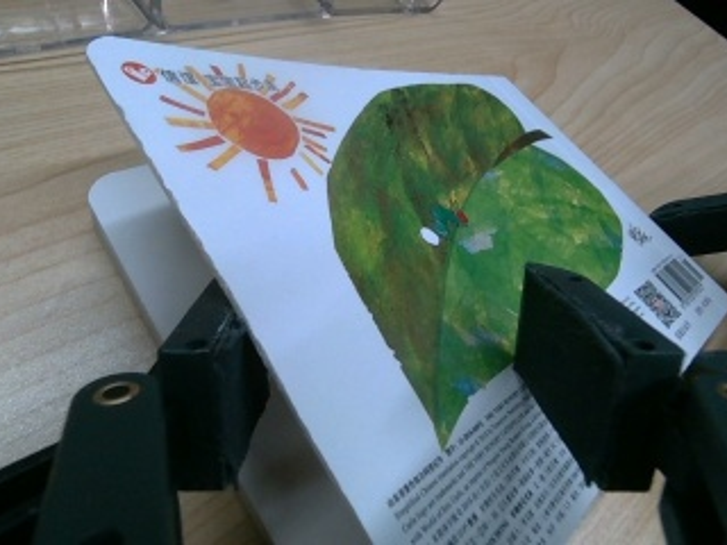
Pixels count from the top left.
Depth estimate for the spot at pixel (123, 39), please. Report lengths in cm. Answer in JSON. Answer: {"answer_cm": 9.4}
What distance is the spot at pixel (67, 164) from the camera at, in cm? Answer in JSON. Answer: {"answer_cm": 13.9}
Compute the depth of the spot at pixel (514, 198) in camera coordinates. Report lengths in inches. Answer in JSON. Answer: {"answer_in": 6.1}
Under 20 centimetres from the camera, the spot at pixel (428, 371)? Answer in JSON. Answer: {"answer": true}
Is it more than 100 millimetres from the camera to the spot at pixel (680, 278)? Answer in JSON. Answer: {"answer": true}
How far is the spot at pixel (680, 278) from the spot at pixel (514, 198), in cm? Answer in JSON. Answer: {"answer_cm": 7.4}
